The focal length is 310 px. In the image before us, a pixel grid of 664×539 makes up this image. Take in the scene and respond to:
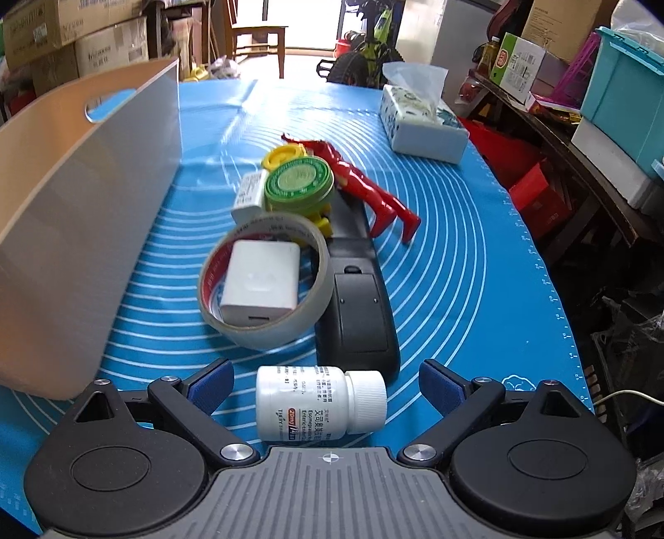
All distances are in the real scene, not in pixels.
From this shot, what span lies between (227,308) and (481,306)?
0.18 m

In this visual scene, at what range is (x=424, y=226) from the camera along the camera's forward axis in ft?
0.88

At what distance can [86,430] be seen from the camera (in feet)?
0.17

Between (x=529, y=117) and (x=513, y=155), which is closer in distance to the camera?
(x=529, y=117)

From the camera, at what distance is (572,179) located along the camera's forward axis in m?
0.71

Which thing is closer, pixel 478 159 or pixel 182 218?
pixel 182 218

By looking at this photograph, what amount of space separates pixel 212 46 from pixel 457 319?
2077 mm

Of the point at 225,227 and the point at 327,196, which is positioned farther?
the point at 225,227

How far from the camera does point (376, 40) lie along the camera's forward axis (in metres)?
0.73

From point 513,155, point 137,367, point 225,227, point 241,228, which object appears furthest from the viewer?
point 513,155

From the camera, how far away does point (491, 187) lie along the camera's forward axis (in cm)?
33.3

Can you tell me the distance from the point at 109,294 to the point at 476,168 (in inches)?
16.60

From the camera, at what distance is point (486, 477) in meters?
0.04

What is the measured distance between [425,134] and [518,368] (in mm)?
272

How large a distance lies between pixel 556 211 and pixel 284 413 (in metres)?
0.85

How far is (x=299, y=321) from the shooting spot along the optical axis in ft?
0.54

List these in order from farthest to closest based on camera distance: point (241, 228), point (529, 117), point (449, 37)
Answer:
point (449, 37) → point (529, 117) → point (241, 228)

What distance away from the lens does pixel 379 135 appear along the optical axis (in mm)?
369

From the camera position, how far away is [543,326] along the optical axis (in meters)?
0.22

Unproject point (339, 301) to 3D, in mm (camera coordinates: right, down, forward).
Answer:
(5, 6, 184)

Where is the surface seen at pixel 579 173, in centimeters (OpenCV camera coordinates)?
(57.8, -27.4, 50.8)

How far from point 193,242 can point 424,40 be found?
1.54 metres

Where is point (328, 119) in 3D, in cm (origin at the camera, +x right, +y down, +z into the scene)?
(-0.4, -23.7, 38.2)
